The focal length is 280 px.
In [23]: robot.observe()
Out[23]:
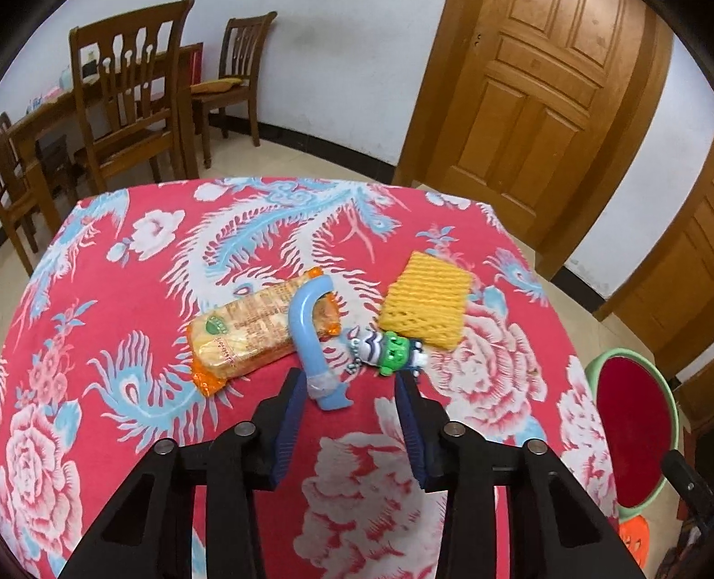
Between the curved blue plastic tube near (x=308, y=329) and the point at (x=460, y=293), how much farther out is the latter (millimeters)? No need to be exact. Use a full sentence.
The depth of the point at (x=460, y=293) minus the depth of the curved blue plastic tube near (x=308, y=329) comes out to 66 millimetres.
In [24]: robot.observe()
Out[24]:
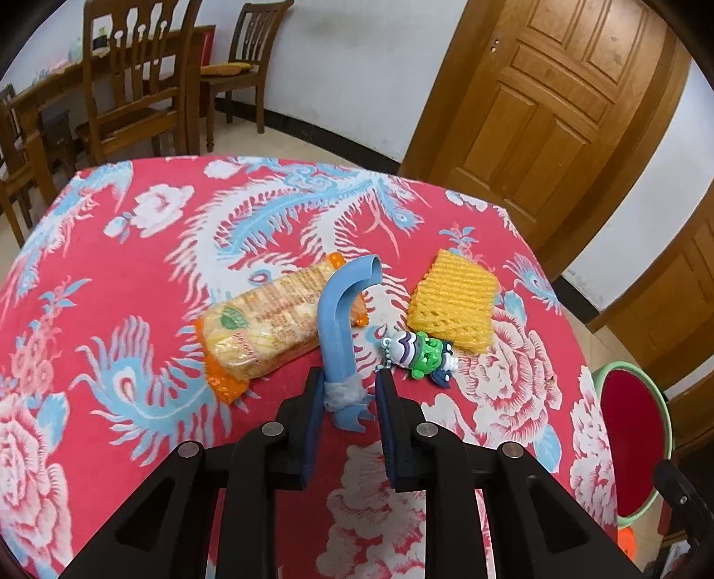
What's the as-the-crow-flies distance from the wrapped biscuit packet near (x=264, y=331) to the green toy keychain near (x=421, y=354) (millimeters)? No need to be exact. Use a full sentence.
The segment joining the wrapped biscuit packet near (x=264, y=331) and the green toy keychain near (x=421, y=354) has a length of 83 millimetres.
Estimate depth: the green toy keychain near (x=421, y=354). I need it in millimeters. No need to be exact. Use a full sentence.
The green toy keychain near (x=421, y=354) has a depth from the camera of 147 millimetres.
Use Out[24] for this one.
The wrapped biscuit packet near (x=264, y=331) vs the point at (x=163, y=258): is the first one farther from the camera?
No
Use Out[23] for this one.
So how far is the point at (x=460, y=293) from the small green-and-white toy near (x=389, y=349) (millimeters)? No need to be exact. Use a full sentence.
The direct distance between the point at (x=460, y=293) and the small green-and-white toy near (x=389, y=349) works out to 83 millimetres.
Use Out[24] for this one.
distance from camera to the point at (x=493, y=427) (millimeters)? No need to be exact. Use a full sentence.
The point at (x=493, y=427) appears at a camera distance of 146 millimetres.
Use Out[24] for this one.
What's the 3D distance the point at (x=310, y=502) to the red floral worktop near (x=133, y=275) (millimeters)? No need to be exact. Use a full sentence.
Measured in 3D, the distance from the point at (x=310, y=502) to the red floral worktop near (x=133, y=275) is 177 millimetres.
